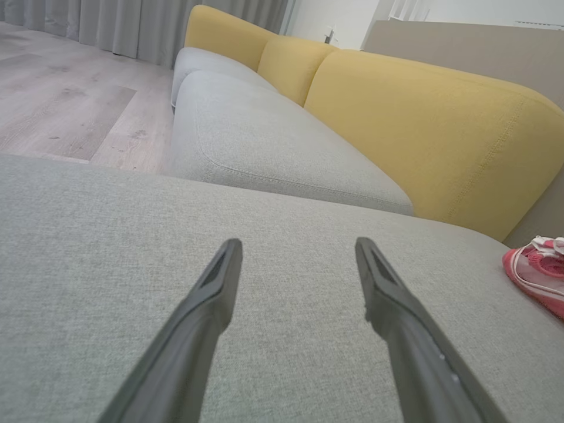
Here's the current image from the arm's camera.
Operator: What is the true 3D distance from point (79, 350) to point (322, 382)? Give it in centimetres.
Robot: approx. 12.3 cm
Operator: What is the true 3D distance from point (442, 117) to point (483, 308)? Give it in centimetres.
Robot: approx. 61.5 cm
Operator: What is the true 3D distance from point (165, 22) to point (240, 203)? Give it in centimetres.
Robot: approx. 331.4 cm
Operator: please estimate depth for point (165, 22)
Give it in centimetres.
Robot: approx. 286.5 cm
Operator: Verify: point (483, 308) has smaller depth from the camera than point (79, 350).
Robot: no
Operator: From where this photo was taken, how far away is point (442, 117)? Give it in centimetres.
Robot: approx. 73.9 cm
